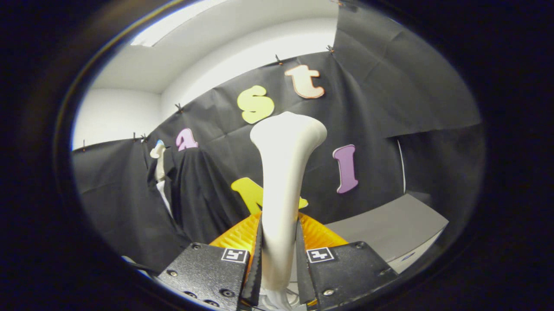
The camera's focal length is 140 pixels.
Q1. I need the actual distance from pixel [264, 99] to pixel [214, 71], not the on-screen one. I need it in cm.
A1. approx. 62.1 centimetres

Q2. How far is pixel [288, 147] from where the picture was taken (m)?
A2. approx. 0.132 metres

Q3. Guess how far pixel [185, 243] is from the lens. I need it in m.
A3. approx. 0.317 metres

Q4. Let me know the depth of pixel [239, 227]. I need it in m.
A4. approx. 0.104 metres

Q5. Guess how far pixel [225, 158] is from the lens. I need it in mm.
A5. approx. 739 millimetres

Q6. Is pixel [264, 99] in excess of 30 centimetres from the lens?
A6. yes

